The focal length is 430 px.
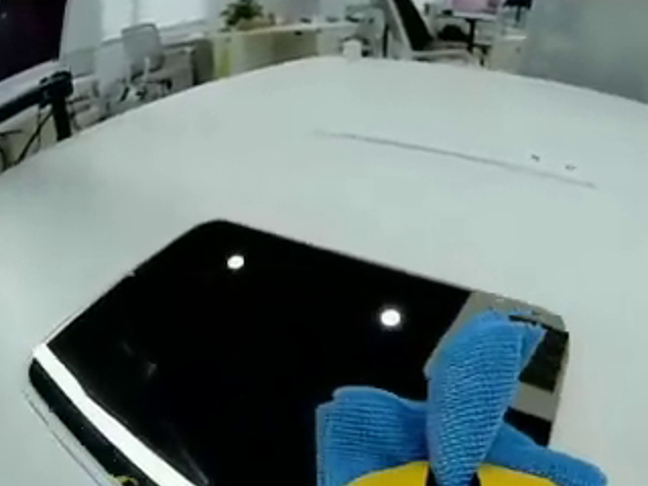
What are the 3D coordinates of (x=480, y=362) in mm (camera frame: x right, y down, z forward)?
(44, 35, 114)

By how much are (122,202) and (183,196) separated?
6.2 cm

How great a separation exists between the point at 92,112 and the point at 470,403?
462.5 centimetres

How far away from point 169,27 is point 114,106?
123.9 cm

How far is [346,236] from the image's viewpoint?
0.848 feet

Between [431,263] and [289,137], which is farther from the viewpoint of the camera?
[289,137]

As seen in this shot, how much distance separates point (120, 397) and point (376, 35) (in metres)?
4.34

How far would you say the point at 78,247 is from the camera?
286mm

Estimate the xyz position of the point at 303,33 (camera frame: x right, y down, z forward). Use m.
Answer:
(-0.305, -2.092, 3.961)

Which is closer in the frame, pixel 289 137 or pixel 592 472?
pixel 592 472

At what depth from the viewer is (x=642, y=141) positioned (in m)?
0.43

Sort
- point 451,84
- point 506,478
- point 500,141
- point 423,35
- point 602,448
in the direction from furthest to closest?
point 423,35 > point 451,84 > point 500,141 > point 602,448 > point 506,478

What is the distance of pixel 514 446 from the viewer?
10.2cm

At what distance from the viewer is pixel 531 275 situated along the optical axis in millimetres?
209

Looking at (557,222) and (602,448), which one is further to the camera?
(557,222)

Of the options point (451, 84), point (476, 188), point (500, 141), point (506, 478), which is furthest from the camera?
point (451, 84)

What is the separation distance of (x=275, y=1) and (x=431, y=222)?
6.12 m

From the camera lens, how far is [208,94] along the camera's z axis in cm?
72.1

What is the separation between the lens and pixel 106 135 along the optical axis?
57.5 cm

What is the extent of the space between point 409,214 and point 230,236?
11.6cm

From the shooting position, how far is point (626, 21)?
69.1 cm

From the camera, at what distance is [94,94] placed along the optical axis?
3.74 metres

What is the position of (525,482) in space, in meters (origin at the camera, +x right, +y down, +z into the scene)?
(0.043, 0.055, 0.078)
